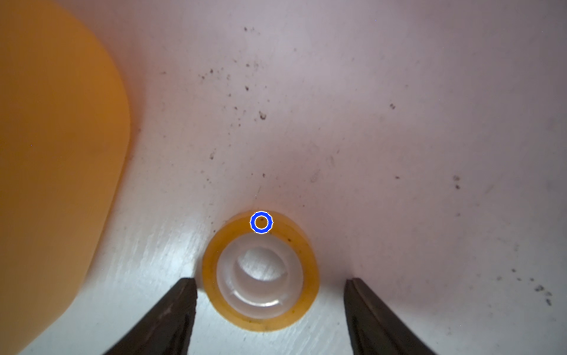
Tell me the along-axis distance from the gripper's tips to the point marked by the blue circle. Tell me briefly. Still 0.3 inches.
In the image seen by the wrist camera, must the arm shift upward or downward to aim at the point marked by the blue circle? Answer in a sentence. That's a move up.
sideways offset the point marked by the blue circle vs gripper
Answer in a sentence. I'd say 0.3 inches left.
